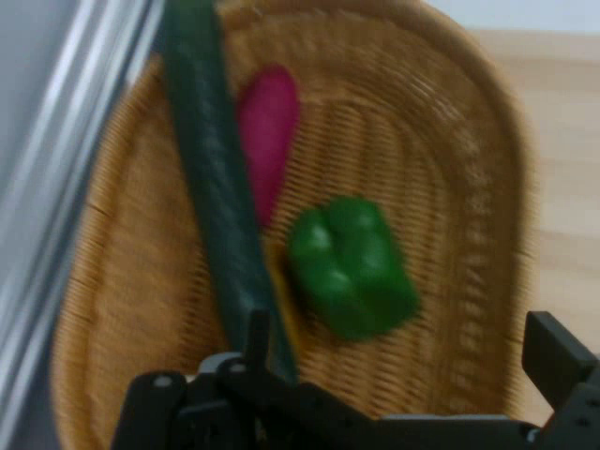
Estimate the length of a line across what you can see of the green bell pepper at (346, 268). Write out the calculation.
Real size ≈ 8.7 cm
Edges: (319, 206), (376, 335)
Apparent size = √((376 − 319)² + (335 − 206)²) = 141 px
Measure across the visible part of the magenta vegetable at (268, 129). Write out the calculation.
Real size ≈ 10.8 cm
Edges: (268, 67), (268, 225)
Apparent size = 225 − 67 = 158 px
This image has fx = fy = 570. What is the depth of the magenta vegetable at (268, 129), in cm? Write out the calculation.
Distance = focal length × real size ÷ apparent size = 570 × 10.8 ÷ 158 = 39.0 cm
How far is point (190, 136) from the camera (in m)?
0.321
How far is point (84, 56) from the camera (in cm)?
56.1
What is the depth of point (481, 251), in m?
0.340
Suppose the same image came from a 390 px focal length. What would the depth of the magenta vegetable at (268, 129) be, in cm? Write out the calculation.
Distance = focal length × real size ÷ apparent size = 390 × 10.8 ÷ 158 = 26.7 cm
